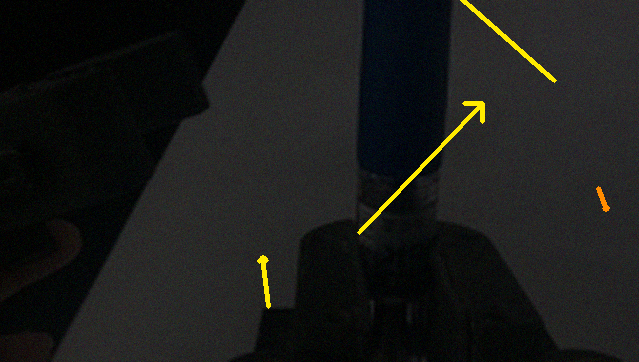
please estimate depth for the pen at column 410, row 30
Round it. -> Approximately 3 inches
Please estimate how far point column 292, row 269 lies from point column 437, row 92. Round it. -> Approximately 9 inches
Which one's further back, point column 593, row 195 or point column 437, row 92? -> Point column 593, row 195
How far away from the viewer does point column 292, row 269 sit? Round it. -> Approximately 12 inches
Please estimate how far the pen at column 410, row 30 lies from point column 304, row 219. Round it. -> Approximately 9 inches
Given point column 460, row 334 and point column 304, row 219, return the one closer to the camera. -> Point column 460, row 334
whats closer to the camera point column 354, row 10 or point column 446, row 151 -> Point column 446, row 151
